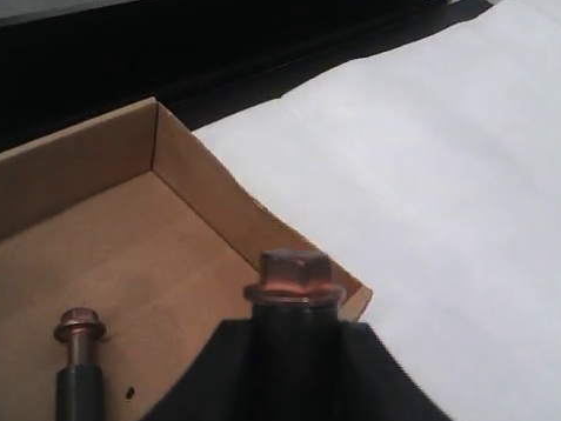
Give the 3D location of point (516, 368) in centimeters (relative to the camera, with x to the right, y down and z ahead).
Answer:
(12.8, 8.5, 31.4)

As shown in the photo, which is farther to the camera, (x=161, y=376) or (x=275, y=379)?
(x=161, y=376)

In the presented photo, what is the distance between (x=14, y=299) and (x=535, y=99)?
17.41 inches

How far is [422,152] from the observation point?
1.359 ft

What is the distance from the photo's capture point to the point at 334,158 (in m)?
0.38

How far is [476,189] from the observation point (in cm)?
40.4

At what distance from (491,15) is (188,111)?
0.37m

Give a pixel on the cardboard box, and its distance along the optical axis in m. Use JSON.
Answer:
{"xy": [208, 179], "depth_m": 0.296}

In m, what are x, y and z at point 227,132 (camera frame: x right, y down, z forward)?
(-0.034, -0.050, 0.371)

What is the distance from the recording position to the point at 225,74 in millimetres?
424

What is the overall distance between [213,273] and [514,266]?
0.635 feet

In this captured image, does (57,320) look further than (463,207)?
No

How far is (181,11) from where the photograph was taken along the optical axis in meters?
0.37

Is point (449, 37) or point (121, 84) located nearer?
point (121, 84)

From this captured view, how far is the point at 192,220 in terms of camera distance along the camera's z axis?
1.034 feet

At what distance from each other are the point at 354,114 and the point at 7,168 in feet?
0.81

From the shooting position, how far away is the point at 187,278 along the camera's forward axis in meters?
0.29

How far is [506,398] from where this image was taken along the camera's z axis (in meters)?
0.30
